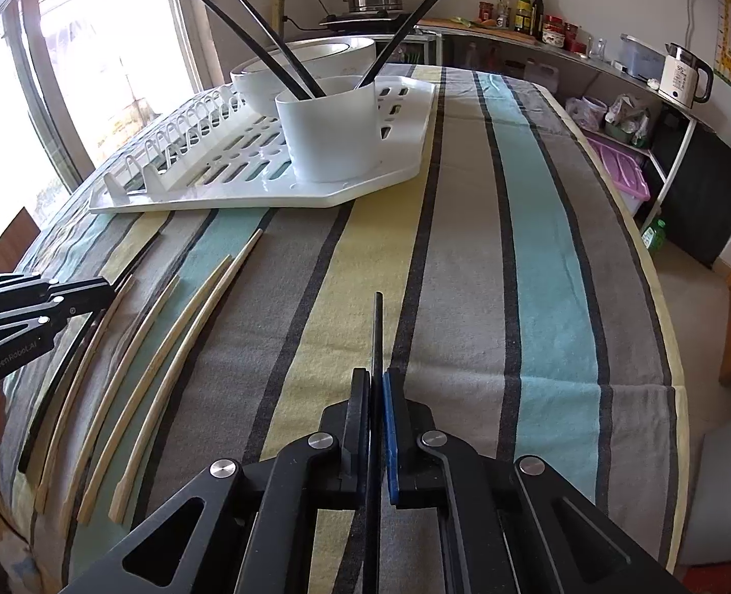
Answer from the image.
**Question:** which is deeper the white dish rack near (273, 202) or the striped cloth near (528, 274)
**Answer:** the white dish rack

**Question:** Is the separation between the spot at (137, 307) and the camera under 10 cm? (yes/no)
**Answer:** no

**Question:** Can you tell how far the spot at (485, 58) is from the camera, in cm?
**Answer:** 92.7 cm

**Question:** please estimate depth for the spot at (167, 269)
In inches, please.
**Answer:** 6.8 in

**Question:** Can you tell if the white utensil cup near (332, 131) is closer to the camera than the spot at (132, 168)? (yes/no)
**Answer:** yes

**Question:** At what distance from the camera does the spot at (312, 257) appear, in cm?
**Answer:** 16.4 cm

